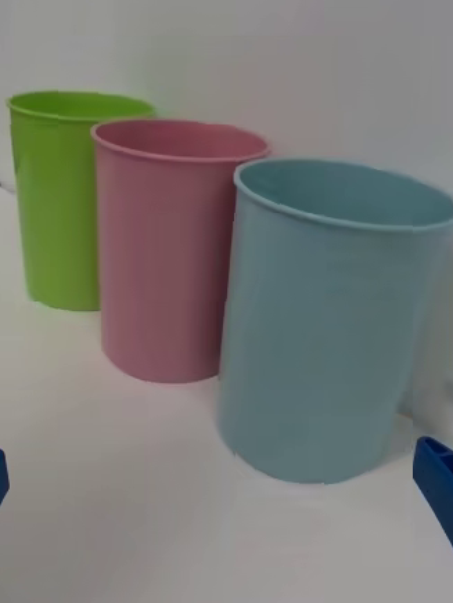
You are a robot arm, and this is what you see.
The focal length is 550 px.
Query: Tell me the distance between the spot at pixel (202, 86) and the spot at pixel (432, 404). Measure in inches. Leave out the unit.
Result: 15.8
Query: Give the pixel coordinates of a light blue bin. If it isn't there, say "can't see it".
Result: (327, 331)
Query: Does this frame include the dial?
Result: no
